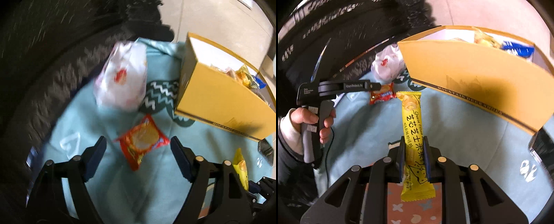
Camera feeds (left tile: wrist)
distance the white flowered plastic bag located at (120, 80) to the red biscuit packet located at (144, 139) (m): 0.11
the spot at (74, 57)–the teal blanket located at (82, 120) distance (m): 0.13
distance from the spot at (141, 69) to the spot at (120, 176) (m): 0.20
